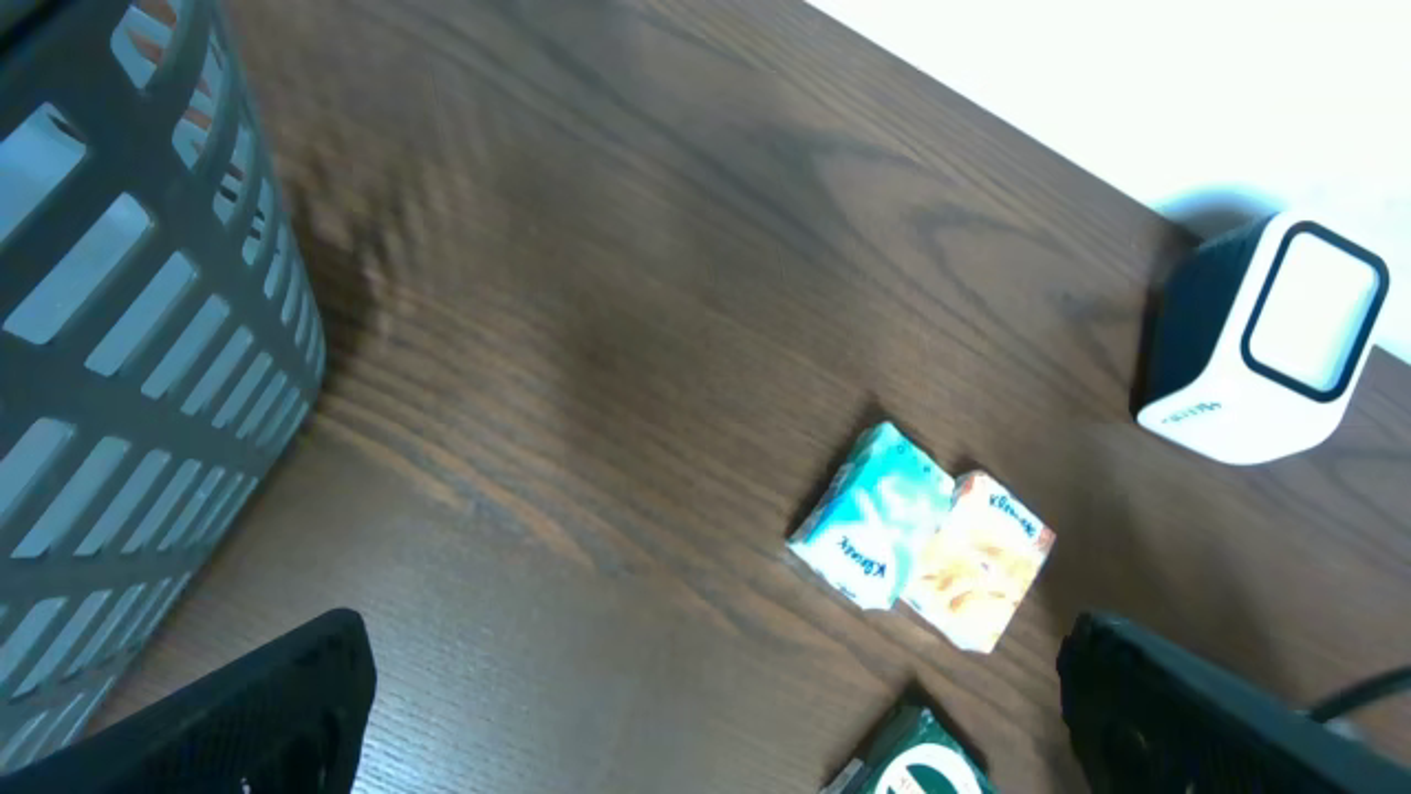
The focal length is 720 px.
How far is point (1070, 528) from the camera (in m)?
0.396
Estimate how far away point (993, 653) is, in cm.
36.6
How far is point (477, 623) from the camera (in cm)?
30.8
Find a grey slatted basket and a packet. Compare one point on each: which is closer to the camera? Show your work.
Grey slatted basket: pixel (159, 327), depth ≈ 18.5 cm
Packet: pixel (885, 506), depth ≈ 33.3 cm
Depths: 18.5 < 33.3
Answer: grey slatted basket
